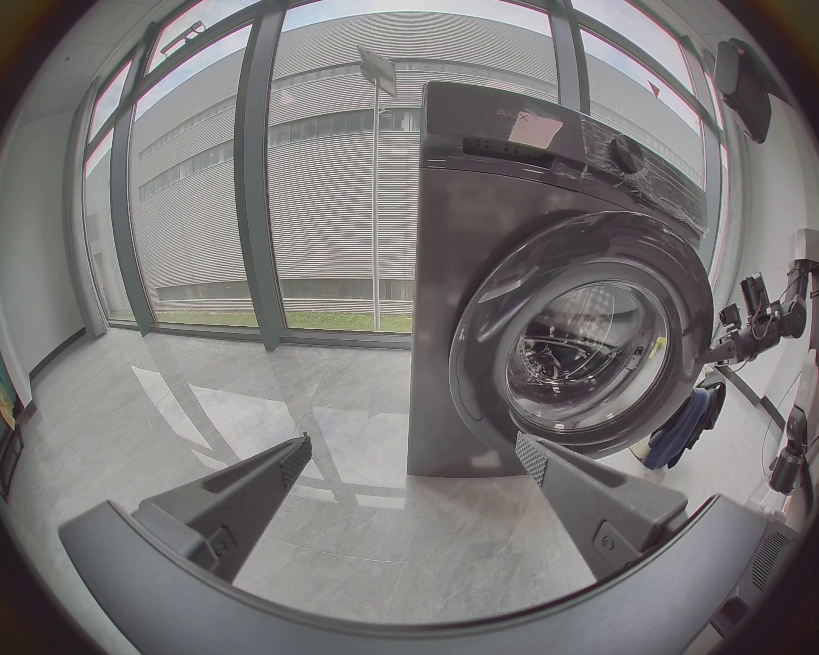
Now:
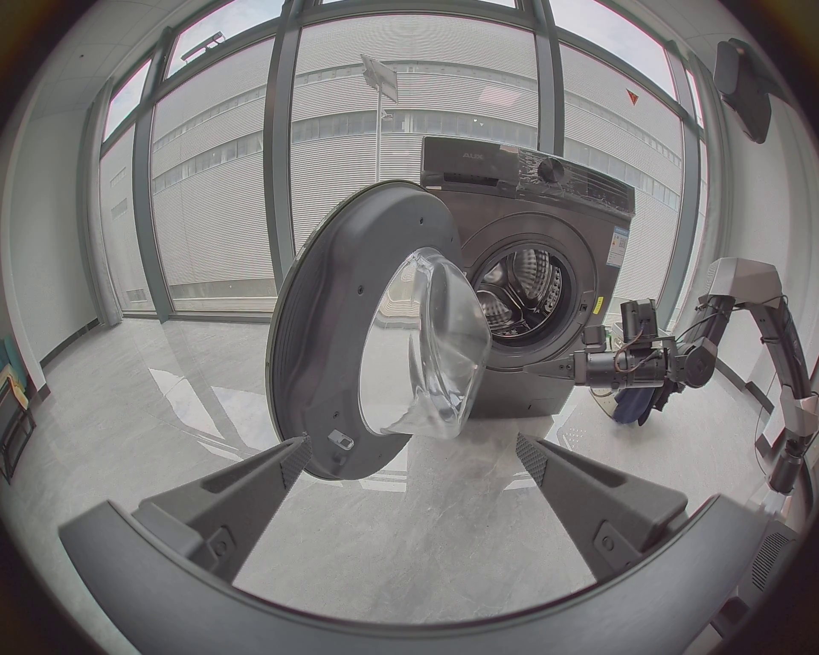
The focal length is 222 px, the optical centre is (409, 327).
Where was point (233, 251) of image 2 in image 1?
[208, 259]
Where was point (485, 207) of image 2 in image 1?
[532, 202]
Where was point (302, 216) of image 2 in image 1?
[281, 218]
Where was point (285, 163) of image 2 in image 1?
[261, 156]
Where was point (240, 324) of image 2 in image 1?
[219, 340]
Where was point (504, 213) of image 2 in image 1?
[560, 214]
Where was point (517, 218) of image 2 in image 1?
[579, 225]
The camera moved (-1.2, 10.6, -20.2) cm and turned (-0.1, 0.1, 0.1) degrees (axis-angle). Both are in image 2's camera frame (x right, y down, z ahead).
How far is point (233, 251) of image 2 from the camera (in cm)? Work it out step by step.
Same point in image 1: (208, 259)
Lens distortion: too large to triangulate
Depth ≈ 119.9 cm
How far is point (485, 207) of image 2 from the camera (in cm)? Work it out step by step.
Same point in image 1: (532, 202)
Lens distortion: too large to triangulate
Depth ≈ 44.2 cm
